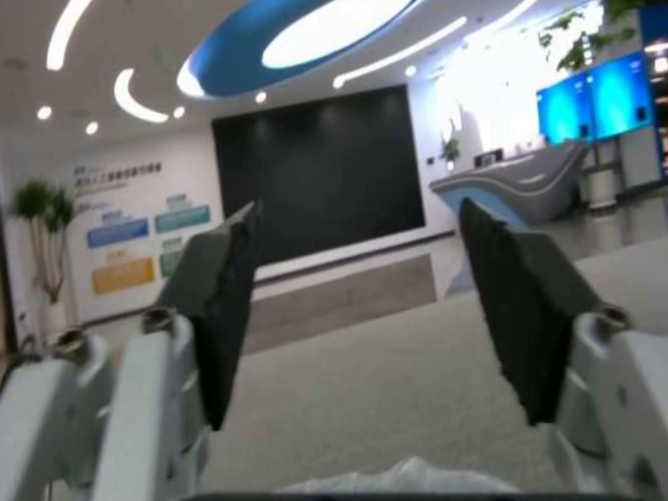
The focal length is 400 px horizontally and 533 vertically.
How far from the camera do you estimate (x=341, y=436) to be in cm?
133.5

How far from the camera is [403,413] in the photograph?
1.369m

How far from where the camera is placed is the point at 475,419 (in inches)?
47.75

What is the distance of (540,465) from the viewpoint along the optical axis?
0.938 metres

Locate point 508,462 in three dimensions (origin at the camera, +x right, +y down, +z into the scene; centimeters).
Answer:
(42.3, 38.7, 98.2)

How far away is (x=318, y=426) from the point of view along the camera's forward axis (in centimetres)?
143.2

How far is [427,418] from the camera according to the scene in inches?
51.16

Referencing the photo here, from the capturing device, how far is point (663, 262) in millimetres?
2307

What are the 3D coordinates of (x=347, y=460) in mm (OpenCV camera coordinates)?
(38, 459, 1181)

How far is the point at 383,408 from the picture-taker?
1449mm

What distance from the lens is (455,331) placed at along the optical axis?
6.898 ft

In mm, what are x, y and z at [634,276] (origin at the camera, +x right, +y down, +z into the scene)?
(1668, 107, 2208)
